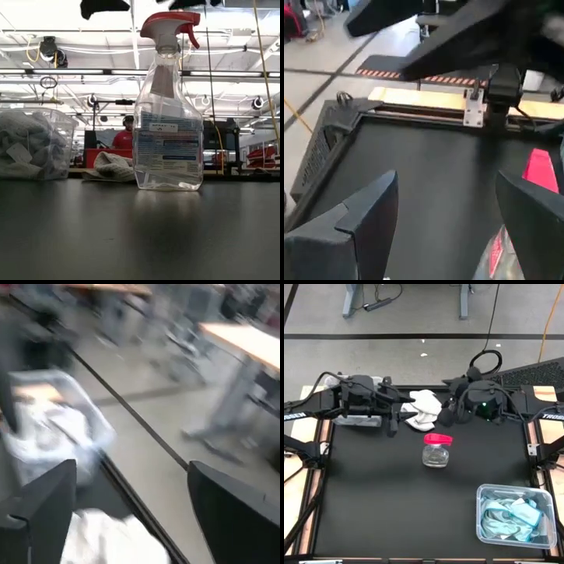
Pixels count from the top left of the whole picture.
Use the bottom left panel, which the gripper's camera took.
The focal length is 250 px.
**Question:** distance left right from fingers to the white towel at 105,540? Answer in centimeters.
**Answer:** 1.8 cm to the left

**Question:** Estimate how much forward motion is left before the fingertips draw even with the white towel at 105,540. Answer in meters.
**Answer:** 0.227 m

